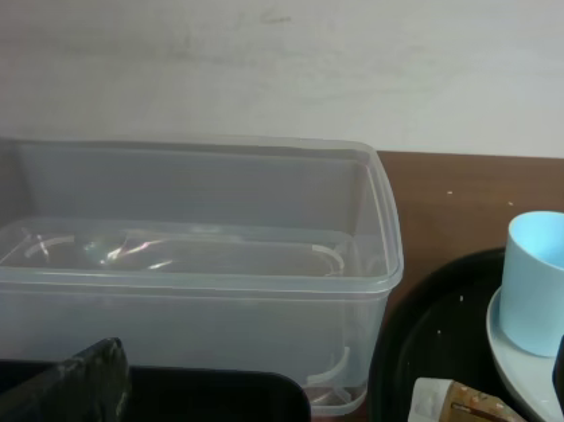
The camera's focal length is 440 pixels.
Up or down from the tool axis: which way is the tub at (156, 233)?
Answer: down
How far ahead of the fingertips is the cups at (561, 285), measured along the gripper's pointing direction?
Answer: around 15.2 cm
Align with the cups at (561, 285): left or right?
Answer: right
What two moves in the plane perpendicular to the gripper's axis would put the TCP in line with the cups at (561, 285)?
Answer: 13.6 cm to the right and 9.2 cm down
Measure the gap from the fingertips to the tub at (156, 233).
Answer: around 37.0 cm
